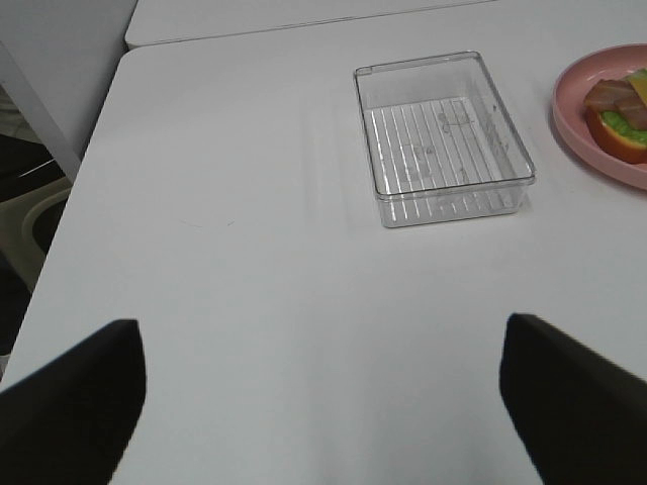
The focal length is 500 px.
> Find the distance between the plate at (x=576, y=115) and the camera.
51.0 centimetres
> What's the distance between point (x=512, y=19) and the plate at (x=576, y=115)?
20.4 centimetres
> Can you measure point (x=435, y=459) to point (x=242, y=416)?
13.4 centimetres
> Quick check: how far is point (x=489, y=33) from point (x=245, y=465)?
56.0 centimetres
> Tell me: point (x=87, y=66) or point (x=245, y=465), which is nearer the camera?
Point (x=245, y=465)
